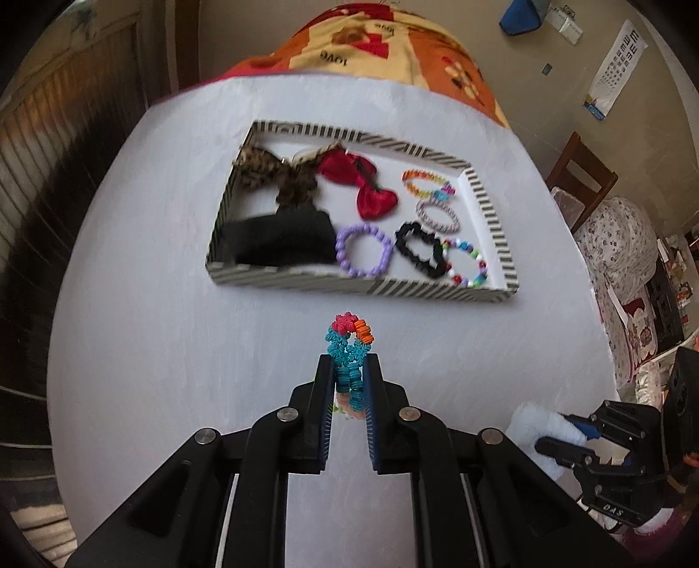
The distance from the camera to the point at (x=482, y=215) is 334 mm.
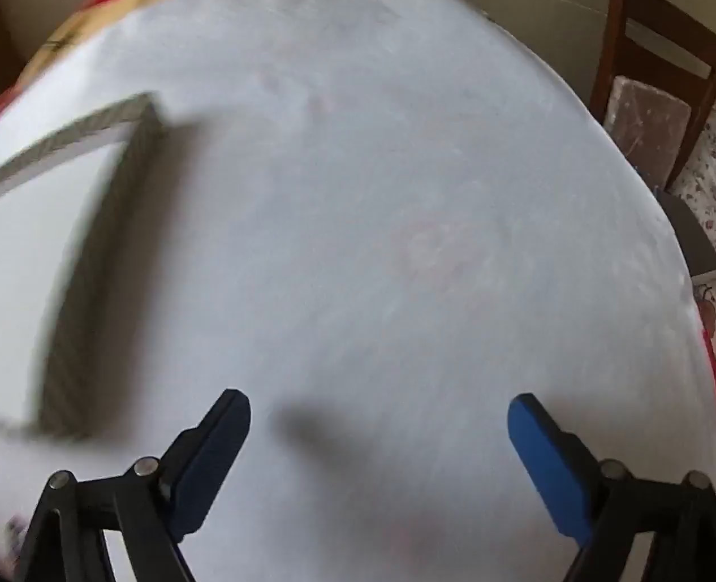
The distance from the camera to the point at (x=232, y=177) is 175 mm.
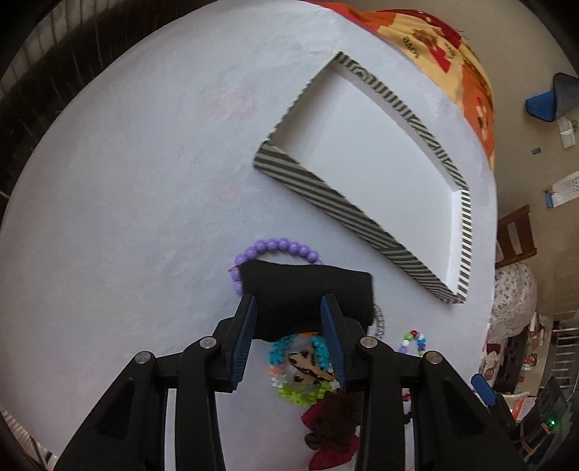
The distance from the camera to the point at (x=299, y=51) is 224 mm.
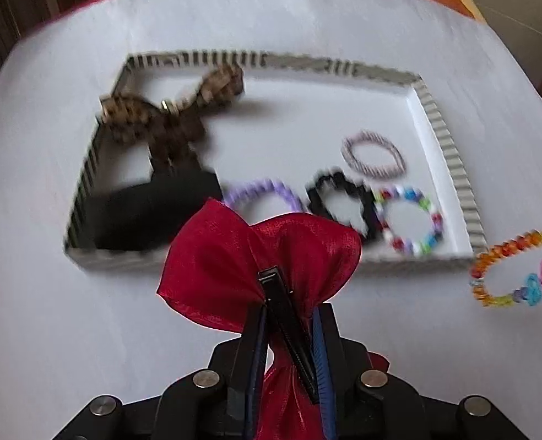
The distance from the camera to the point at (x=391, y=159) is 315 mm.
